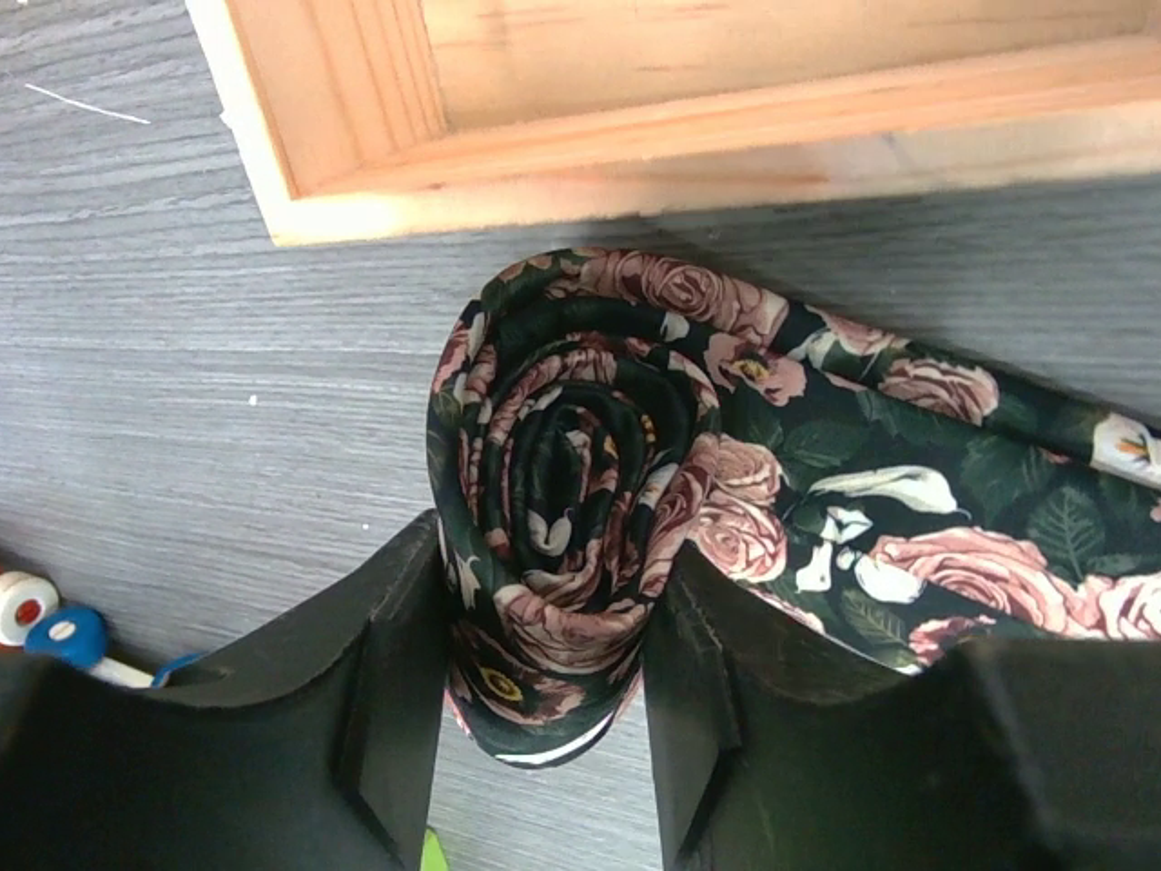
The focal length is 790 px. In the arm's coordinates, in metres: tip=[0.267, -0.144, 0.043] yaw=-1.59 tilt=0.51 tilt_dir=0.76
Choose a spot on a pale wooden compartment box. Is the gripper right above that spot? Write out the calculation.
Pale wooden compartment box: at (429, 117)
Where the gripper would land: (542, 534)
Error right in the image ≈ -0.029 m
Error up in the image ≈ 0.070 m
Image right, in the arm's axes = (cos(yaw), sin(yaw)) = (cos(-1.59), sin(-1.59)) = (-0.019, -1.000)
Image up, in the arm's axes = (-sin(yaw), cos(yaw)) = (1.000, -0.019)
Move = error right × image right + error up × image up = -0.029 × (-0.019, -1.000) + 0.070 × (1.000, -0.019) = (0.071, 0.028) m
Target = tip + move = (0.267, -0.144) + (0.071, 0.028) = (0.338, -0.116) m
Distance to move = √(0.071² + 0.028²) = 0.076 m
Lined up (within 0.02 m)? 0.076 ≥ 0.02, so no
